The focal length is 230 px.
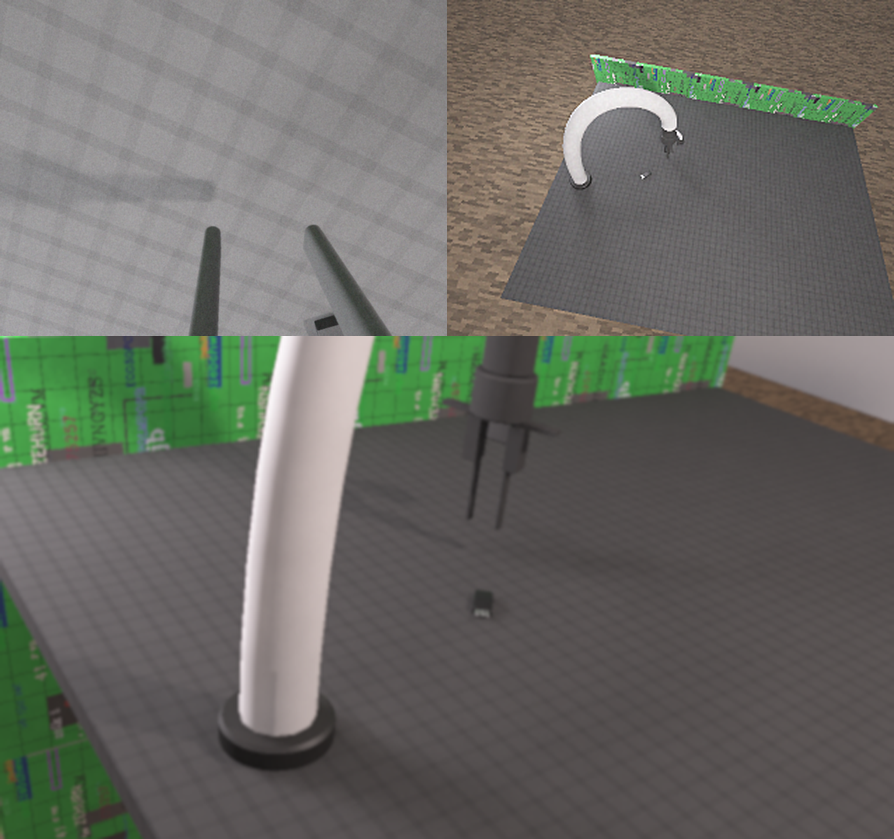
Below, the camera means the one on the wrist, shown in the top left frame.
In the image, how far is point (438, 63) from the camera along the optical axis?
102 millimetres

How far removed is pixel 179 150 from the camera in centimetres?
11.8

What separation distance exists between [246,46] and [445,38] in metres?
0.085

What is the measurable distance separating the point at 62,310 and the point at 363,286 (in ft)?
0.639

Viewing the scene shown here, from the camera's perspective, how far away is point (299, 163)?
11.8 centimetres

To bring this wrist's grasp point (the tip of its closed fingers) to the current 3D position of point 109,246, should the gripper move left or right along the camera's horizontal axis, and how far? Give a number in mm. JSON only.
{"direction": "left", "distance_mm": 82}

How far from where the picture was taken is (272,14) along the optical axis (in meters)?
0.098

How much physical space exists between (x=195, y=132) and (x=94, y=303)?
5.24 inches

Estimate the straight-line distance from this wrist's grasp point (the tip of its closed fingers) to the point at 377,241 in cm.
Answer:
8.6

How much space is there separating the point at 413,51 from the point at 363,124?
3.5 cm

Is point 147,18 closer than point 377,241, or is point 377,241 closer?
point 147,18

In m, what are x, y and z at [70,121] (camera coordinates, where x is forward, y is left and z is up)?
(0.114, 0.075, 0.023)

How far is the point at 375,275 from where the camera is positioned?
0.139m

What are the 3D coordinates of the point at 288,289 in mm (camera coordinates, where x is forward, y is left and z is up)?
(144, -40, -76)

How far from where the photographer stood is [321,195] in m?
0.123

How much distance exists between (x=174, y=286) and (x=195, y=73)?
0.125m

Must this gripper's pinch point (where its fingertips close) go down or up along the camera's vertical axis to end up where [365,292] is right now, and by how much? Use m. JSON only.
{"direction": "down", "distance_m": 0.050}

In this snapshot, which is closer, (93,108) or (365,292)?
(93,108)

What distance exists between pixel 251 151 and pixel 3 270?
0.170m

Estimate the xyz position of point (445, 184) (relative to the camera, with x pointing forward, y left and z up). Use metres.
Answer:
(0.120, -0.115, -0.008)

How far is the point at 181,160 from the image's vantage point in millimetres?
119

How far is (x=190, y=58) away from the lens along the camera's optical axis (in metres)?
0.104

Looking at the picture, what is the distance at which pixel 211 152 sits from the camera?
0.117m

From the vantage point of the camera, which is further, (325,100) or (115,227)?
(115,227)

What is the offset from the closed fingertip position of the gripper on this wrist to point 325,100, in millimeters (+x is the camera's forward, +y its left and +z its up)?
(21, -33, 58)
